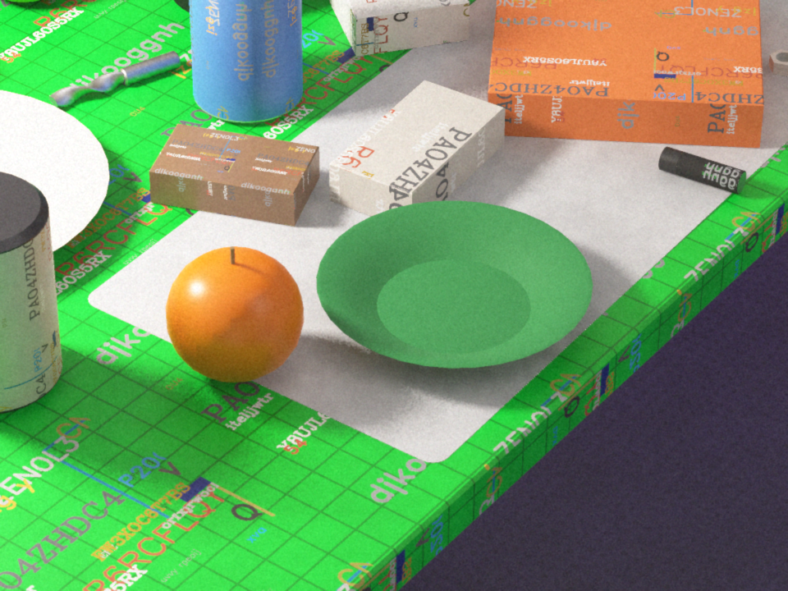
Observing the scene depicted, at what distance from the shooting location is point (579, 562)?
2518 mm

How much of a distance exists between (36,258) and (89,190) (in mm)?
181

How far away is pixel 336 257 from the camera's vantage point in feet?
5.184

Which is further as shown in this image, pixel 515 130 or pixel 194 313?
pixel 515 130

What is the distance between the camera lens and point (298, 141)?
1.702 meters

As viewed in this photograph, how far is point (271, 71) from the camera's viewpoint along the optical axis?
1.693 meters

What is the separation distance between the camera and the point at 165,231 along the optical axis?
163.0 centimetres

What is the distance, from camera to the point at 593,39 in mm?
1734

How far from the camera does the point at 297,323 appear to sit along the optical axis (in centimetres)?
150.2

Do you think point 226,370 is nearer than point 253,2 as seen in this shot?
Yes

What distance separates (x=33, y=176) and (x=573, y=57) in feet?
1.078

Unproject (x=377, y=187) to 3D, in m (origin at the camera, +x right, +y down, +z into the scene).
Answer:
(-0.010, -0.061, 1.627)

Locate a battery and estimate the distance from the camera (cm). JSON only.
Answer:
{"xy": [702, 170], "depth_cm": 166.1}

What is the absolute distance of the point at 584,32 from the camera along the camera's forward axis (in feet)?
5.711

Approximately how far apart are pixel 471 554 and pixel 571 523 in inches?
3.89

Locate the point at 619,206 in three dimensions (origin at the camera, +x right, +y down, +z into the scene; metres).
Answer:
(0.129, -0.051, 1.652)

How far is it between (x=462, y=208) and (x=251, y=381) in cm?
17.4

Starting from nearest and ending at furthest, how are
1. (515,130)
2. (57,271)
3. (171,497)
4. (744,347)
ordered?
1. (171,497)
2. (57,271)
3. (515,130)
4. (744,347)
